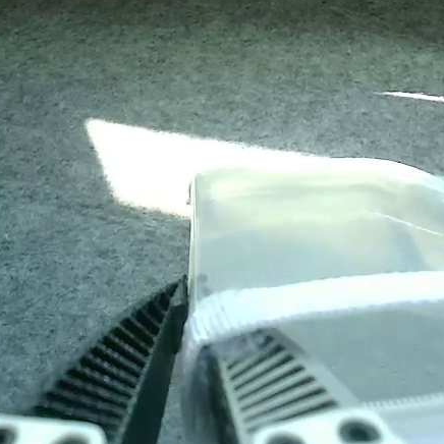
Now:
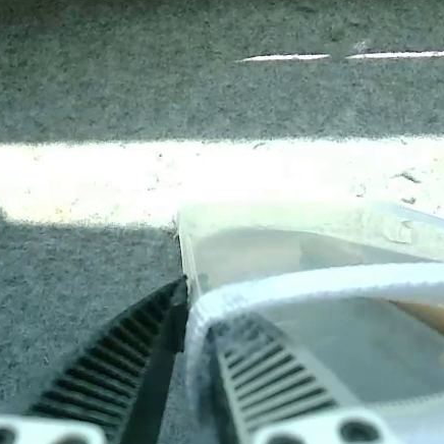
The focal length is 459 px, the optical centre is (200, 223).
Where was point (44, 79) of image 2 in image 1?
[178, 77]
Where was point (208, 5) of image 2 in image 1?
[352, 39]
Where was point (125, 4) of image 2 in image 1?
[270, 27]
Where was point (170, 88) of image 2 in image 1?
[302, 105]
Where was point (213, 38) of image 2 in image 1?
[353, 68]
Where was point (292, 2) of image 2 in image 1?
[441, 50]
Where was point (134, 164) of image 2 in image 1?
[252, 168]
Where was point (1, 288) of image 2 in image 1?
[91, 258]
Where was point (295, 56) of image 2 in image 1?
[440, 98]
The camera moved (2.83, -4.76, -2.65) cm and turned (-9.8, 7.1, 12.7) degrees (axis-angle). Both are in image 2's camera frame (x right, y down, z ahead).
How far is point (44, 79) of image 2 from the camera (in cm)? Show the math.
Match in image 1: (178, 77)
Lens distortion: small
With the camera's turn undone = (178, 77) rotated by (9.8, -7.1, -12.7) degrees = (73, -2)
Disparity in y = -2 - 79 = -81 px
Pixels from centre = -2 - 223 = -225 px
Depth = (focal length × move down - pixels from centre × move ahead) / disparity = (459 × (-4.76) - (-225) × (-2.65)) / (-81) = (-2184.84 - 596.25) / (-81) = -2781.09 / (-81) = 34.3 cm
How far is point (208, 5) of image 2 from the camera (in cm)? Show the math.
Match in image 1: (352, 39)
Lens distortion: small
With the camera's turn undone = (352, 39) rotated by (9.8, -7.1, -12.7) degrees = (247, -78)
Disparity in y = -78 - 5 = -83 px
Pixels from centre = -78 - 223 = -301 px
Depth = (focal length × move down - pixels from centre × move ahead) / disparity = (459 × (-4.76) - (-301) × (-2.65)) / (-83) = (-2184.84 - 797.65) / (-83) = -2982.49 / (-83) = 35.9 cm
